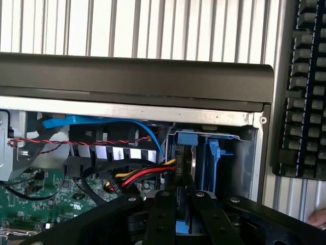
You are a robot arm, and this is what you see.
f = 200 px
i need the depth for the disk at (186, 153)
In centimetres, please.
roughly 17 cm
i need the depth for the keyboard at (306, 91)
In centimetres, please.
roughly 28 cm
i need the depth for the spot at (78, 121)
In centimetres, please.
roughly 17 cm
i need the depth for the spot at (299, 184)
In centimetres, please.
roughly 31 cm
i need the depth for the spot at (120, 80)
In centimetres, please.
roughly 15 cm
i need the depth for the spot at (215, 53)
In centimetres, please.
roughly 32 cm
